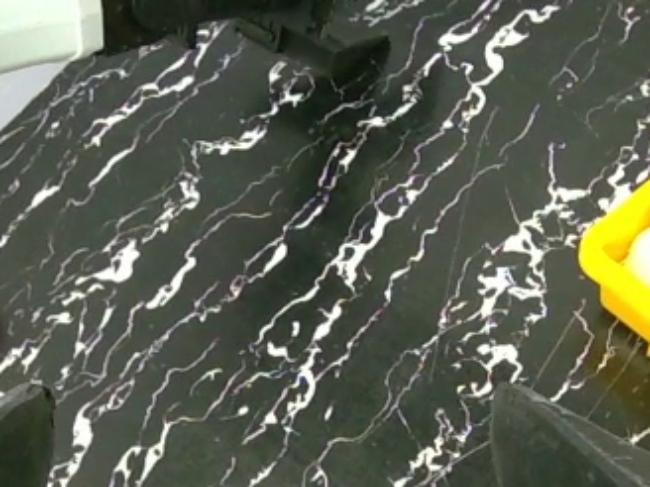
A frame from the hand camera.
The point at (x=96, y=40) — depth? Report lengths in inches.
17.9 inches

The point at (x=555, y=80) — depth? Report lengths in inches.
23.9 inches

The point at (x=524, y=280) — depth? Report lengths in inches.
20.5 inches

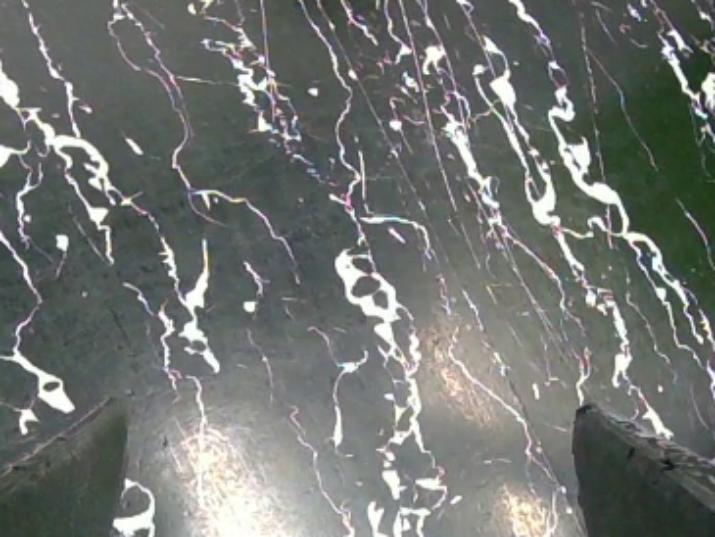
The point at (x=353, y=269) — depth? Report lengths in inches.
15.6 inches

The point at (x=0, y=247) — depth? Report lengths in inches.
13.3 inches

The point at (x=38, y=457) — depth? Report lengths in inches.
4.2 inches

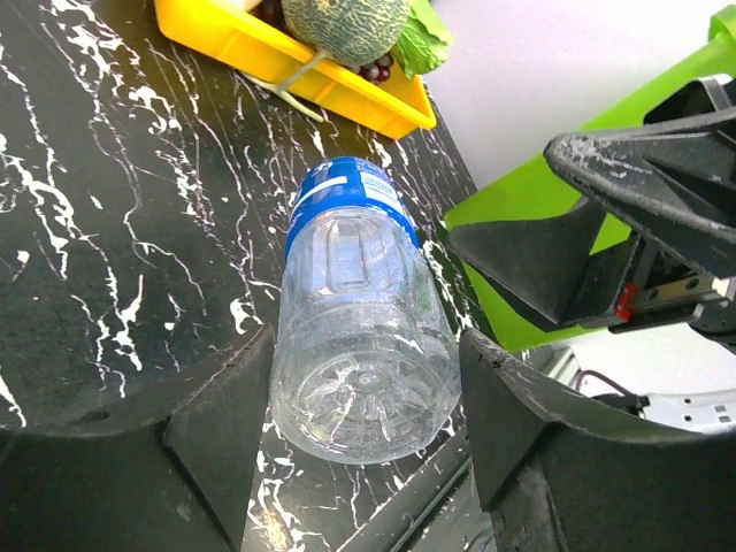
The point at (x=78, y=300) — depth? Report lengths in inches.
10.5 inches

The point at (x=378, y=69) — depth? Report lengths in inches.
23.5 inches

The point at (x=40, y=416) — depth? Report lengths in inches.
9.1 inches

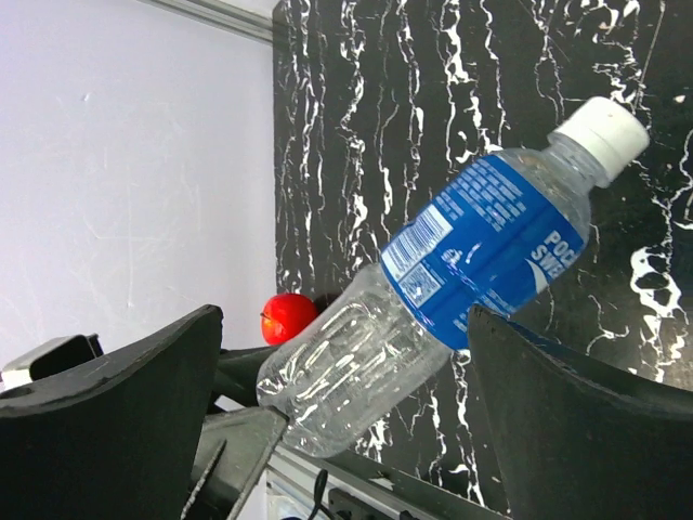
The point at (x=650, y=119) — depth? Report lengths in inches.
10.3 inches

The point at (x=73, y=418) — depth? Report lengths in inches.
2.7 inches

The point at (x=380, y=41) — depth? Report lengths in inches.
19.2 inches

